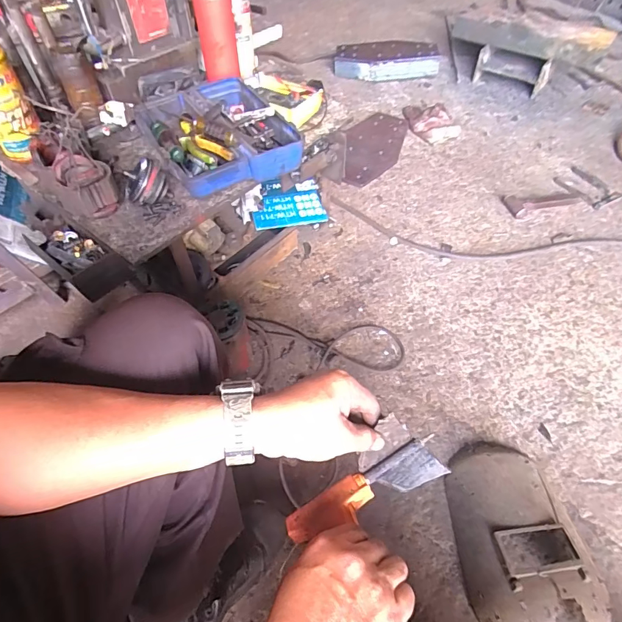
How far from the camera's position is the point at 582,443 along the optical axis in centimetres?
79.2

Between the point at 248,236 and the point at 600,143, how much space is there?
128.7cm

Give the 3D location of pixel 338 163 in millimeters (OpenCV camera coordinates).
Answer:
(58, -315, 889)

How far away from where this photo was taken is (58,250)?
703 millimetres

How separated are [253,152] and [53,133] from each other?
339 mm

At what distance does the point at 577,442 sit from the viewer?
31.22 inches

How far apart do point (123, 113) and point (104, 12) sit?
224 mm

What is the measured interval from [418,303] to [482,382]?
23.5 cm

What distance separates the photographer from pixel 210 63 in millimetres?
908

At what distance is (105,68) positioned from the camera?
34.43 inches

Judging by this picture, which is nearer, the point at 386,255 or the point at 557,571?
the point at 557,571

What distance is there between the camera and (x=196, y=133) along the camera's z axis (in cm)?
75.9

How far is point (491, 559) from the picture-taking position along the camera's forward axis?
0.640 m

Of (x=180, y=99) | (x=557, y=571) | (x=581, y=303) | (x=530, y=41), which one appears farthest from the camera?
(x=530, y=41)

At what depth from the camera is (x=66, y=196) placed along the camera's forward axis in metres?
0.684

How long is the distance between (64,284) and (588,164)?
1589 millimetres

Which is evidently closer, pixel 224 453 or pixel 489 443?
pixel 224 453

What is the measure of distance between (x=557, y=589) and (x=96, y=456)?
64.6cm

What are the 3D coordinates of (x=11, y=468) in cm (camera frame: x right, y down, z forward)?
(-21.6, 11.3, 30.0)

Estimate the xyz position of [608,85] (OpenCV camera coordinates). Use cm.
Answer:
(121.2, -91.9, 169.4)

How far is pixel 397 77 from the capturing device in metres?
1.717

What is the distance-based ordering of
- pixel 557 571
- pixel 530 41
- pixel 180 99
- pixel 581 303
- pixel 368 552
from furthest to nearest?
pixel 530 41 > pixel 581 303 > pixel 180 99 > pixel 557 571 > pixel 368 552

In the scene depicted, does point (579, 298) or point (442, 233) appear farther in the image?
point (442, 233)
